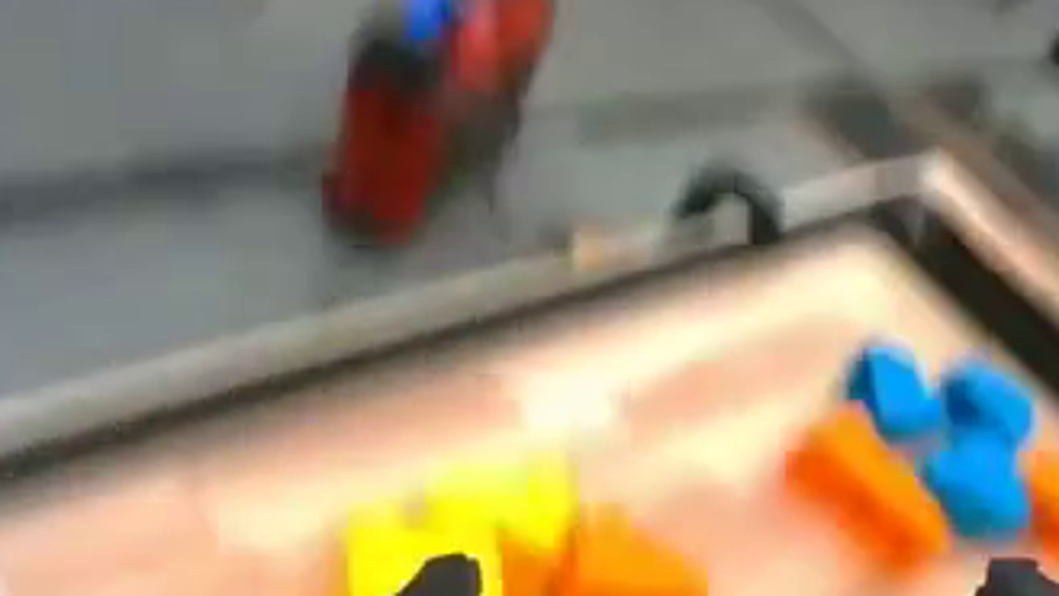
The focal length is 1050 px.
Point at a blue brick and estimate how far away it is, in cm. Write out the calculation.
Position in the image: (993, 410)
Endpoints: (939, 389), (1035, 419)
Size in pixels = √((1035 - 939)² + (419 - 389)²) = 101 px
Real size ≈ 6.2 cm
Distance from the camera = focal length · real size / size in pixels = 1050 · 6.2 / 101 = 64.5 cm
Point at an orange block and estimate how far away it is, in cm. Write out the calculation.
Position in the image: (848, 471)
Endpoints: (808, 430), (936, 558)
Size in pixels = √((936 - 808)² + (558 - 430)²) = 181 px
Real size ≈ 9.7 cm
Distance from the camera = focal length · real size / size in pixels = 1050 · 9.7 / 181 = 56.3 cm
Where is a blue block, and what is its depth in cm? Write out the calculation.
Position in the image: (883, 381)
Endpoints: (860, 356), (929, 433)
Size in pixels = √((929 - 860)² + (433 - 356)²) = 103 px
Real size ≈ 6.3 cm
Distance from the camera = focal length · real size / size in pixels = 1050 · 6.3 / 103 = 64.2 cm
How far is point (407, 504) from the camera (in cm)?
48.0
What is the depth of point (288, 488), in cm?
46.1
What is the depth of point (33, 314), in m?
1.488
